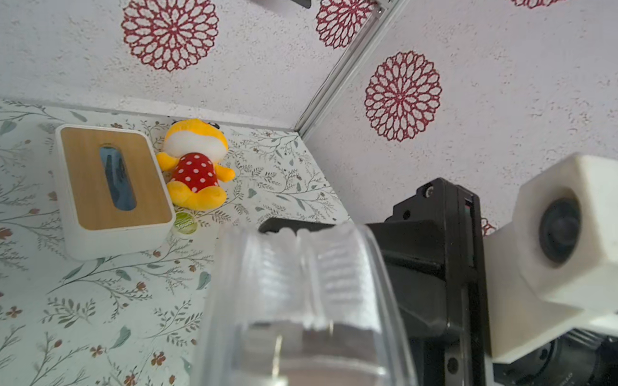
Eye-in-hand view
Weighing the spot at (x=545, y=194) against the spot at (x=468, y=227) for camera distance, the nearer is the spot at (x=545, y=194).
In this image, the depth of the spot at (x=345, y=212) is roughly 82.9 centimeters.
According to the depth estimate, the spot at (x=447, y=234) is 13.3 centimeters from the camera.
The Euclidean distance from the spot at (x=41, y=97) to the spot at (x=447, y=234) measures 67.8 centimeters.
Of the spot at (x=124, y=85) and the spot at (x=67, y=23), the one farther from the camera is the spot at (x=124, y=85).
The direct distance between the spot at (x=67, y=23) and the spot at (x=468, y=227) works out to 61.9 centimeters.
